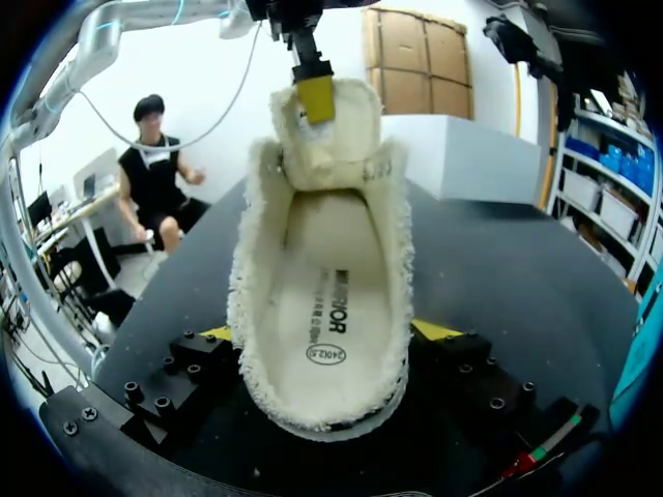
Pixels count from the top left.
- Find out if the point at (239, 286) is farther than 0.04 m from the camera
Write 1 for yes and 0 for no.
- 1
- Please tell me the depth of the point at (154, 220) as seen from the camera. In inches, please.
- Somewhere near 36.9 in.
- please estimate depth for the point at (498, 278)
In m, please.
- That's 0.157 m.
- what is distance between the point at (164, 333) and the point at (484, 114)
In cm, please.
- 189.8 cm or so.
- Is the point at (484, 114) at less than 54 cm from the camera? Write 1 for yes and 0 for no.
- 0
